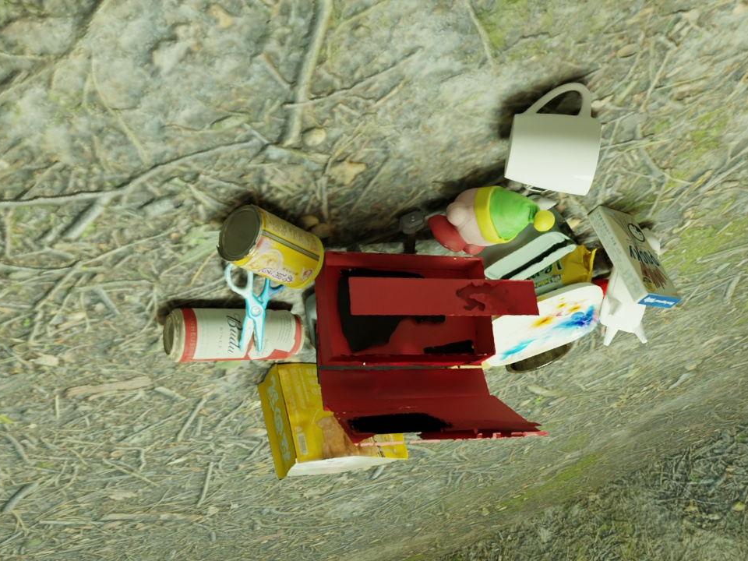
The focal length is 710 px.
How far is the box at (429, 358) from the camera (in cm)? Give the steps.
Opposite edges: (316, 313), (538, 313)
Real span across the view ≈ 25.0 cm
Span in the image = 538 - 316 = 222 px
Depth = focal length × real span / span in the image = 710 × 25.0 / 222 = 80.0 cm
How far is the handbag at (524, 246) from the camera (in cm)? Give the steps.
Opposite edges: (485, 277), (569, 226)
Real span across the view ≈ 13.0 cm
Span in the image = √((569 - 485)² + (277 - 226)²) = 98 px
Depth = focal length × real span / span in the image = 710 × 13.0 / 98 = 94.2 cm
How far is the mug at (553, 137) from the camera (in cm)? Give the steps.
Opposite edges: (568, 83), (568, 193)
Real span across the view ≈ 11.7 cm
Span in the image = 193 - 83 = 110 px
Depth = focal length × real span / span in the image = 710 × 11.7 / 110 = 75.5 cm
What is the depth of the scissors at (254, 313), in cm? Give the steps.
Opposite edges: (228, 263), (261, 353)
Real span across the view ≈ 11.7 cm
Span in the image = √((261 - 228)² + (353 - 263)²) = 96 px
Depth = focal length × real span / span in the image = 710 × 11.7 / 96 = 86.5 cm
